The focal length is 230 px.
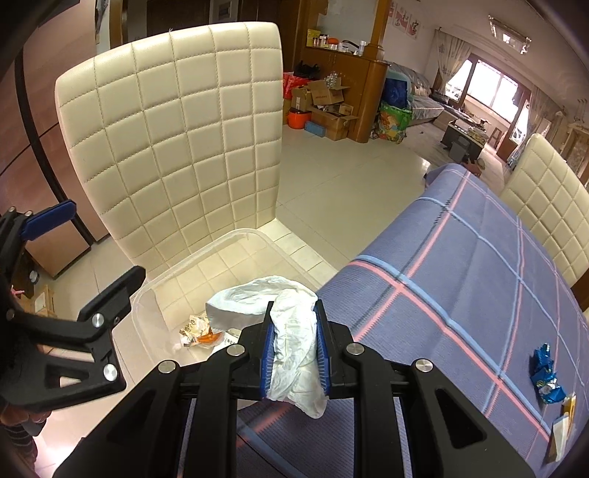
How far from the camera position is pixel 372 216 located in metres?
1.371

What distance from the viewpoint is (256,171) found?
454mm

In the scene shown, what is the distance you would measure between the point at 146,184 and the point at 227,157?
0.159 m

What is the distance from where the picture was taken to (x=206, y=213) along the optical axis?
0.449 meters

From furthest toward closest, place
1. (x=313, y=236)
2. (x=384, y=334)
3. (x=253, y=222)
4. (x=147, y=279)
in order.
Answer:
1. (x=313, y=236)
2. (x=253, y=222)
3. (x=147, y=279)
4. (x=384, y=334)

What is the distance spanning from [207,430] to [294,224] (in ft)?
4.049

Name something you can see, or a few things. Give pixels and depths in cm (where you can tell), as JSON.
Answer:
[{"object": "purple plaid tablecloth", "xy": [460, 264], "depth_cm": 20.1}, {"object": "blue foil wrapper", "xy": [545, 375]}, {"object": "crumpled white tissue", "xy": [295, 341], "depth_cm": 9.3}]

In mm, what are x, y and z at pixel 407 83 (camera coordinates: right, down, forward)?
(1233, -1823, 1738)

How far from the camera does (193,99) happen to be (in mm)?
272

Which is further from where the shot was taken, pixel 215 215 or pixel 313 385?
pixel 215 215

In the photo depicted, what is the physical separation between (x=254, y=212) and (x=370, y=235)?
0.899 m

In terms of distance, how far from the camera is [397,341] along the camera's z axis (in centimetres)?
15.0

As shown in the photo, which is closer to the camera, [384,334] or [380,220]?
[384,334]

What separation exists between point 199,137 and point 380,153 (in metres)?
2.013

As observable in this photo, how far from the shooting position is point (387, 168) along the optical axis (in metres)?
1.763

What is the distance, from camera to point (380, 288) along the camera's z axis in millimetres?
177

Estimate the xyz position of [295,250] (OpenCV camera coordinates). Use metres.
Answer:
(0.003, 0.001, 0.580)

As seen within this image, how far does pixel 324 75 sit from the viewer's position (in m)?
1.702
